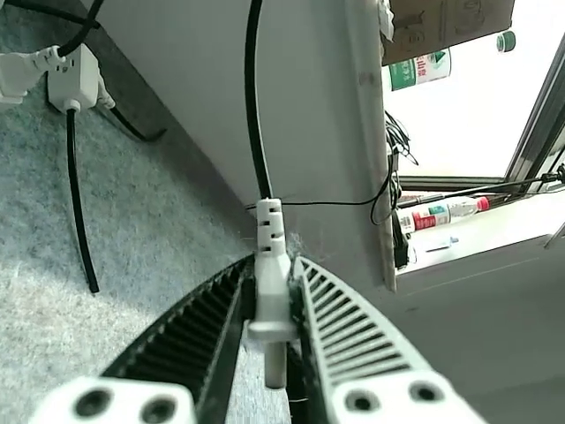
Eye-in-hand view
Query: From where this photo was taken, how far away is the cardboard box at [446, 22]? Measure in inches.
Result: 18.2 in
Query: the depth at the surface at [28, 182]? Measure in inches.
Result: 9.6 in
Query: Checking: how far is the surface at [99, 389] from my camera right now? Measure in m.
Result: 0.073 m
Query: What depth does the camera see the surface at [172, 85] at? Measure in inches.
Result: 18.4 in
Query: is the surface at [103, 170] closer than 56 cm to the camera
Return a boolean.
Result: True
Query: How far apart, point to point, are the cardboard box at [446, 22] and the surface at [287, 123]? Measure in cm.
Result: 22.1 cm
